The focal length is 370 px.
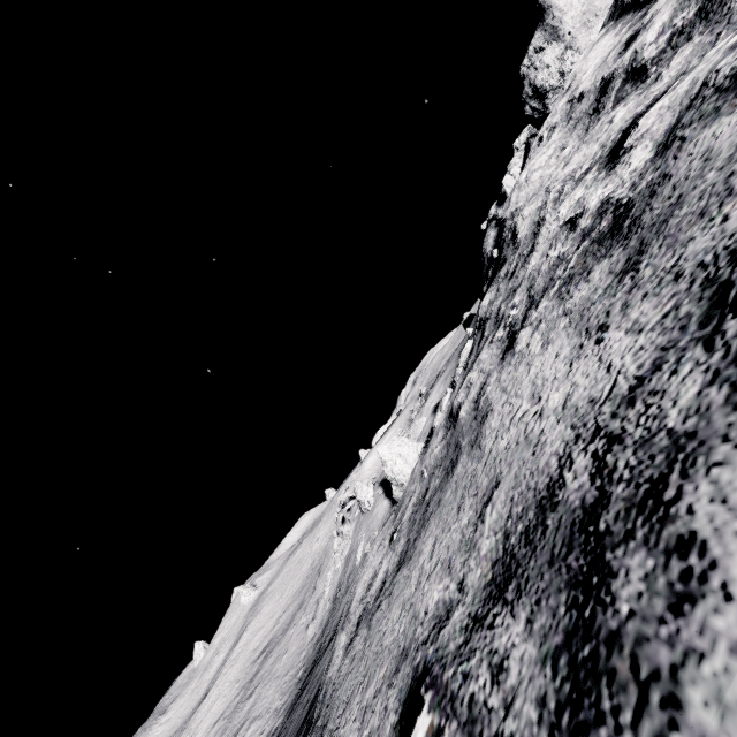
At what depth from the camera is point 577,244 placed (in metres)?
2.77

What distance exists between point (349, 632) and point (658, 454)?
3.48 meters

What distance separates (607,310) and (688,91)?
1.83m

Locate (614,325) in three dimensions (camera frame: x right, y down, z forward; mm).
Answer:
(1143, -201, 1714)

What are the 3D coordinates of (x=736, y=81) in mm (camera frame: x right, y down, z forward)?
(1757, -1372, 1760)

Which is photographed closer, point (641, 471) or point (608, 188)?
point (641, 471)

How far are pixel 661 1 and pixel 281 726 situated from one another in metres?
30.4

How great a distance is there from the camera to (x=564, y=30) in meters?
8.12

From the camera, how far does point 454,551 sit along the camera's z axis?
2.11 meters

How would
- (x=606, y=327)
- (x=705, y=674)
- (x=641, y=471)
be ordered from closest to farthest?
(x=705, y=674)
(x=641, y=471)
(x=606, y=327)

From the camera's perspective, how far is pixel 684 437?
0.99 metres

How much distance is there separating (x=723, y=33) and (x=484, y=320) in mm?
2883

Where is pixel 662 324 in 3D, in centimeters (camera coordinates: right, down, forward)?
(109, -16, 137)

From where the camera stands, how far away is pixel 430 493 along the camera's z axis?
328 centimetres

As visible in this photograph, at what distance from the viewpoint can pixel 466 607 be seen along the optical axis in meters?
1.68

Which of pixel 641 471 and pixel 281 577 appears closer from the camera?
pixel 641 471

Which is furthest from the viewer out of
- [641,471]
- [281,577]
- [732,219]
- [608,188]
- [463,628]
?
[281,577]

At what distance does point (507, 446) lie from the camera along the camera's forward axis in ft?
6.96

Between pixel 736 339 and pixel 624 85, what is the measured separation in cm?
442

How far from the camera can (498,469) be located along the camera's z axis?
82.0 inches

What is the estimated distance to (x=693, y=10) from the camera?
320 cm

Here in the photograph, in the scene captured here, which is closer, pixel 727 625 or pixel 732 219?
pixel 727 625

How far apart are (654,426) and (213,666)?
238 feet
